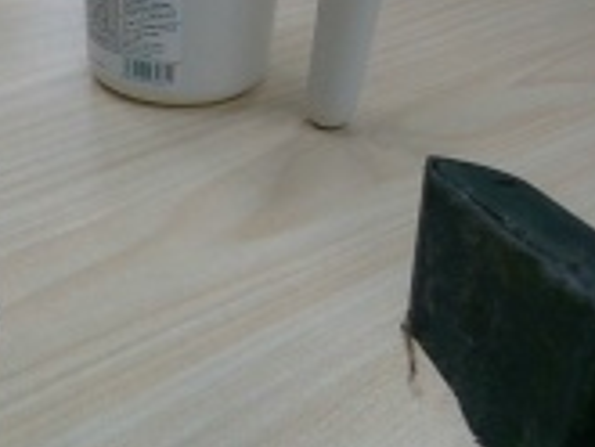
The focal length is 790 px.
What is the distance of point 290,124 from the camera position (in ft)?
0.911

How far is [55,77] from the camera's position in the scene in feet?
0.942

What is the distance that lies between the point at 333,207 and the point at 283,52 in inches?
4.47

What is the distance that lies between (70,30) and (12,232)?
5.90 inches

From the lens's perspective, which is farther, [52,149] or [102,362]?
[52,149]

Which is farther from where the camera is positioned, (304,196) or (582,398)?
(304,196)

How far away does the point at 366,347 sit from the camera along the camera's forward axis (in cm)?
19.1

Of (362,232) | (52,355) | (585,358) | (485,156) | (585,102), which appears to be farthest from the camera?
(585,102)

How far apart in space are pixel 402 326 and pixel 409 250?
32 mm

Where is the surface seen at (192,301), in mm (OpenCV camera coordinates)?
(-26, 19, 195)

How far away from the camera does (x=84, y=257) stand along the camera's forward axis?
20.2cm

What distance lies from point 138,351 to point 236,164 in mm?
88

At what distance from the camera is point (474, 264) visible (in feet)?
0.318

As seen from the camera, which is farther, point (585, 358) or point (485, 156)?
point (485, 156)

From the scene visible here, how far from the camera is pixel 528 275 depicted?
8.7 cm

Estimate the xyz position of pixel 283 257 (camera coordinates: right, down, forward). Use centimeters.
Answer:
(-0.5, 0.9, 21.4)

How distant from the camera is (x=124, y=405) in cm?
16.5

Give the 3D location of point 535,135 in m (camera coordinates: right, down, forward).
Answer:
(0.081, -0.031, 0.292)

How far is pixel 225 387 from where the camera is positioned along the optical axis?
174mm

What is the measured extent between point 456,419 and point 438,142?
0.122 meters

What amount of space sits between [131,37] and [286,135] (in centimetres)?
6.3

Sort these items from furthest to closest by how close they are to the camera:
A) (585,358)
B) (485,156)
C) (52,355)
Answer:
(485,156)
(52,355)
(585,358)

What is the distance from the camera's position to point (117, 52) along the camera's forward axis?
26.4 centimetres
